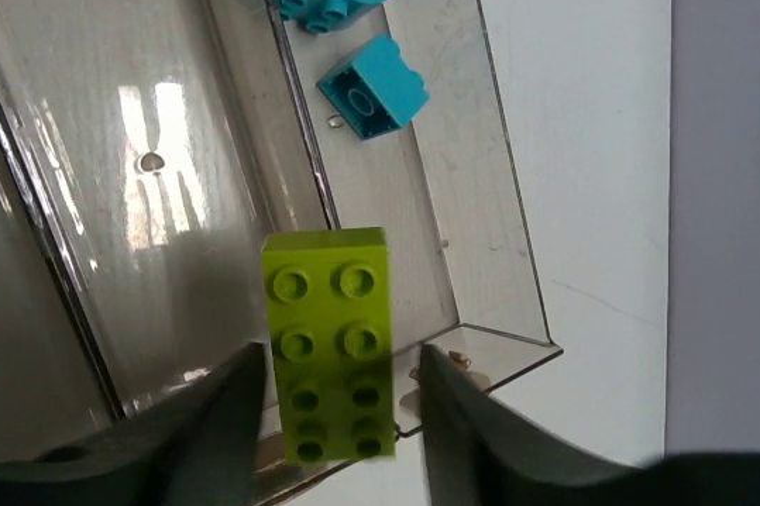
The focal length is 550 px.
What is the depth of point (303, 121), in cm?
16.9
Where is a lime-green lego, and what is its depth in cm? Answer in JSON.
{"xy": [325, 278], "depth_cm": 13.6}
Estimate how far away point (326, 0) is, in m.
0.20
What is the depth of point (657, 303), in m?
0.35
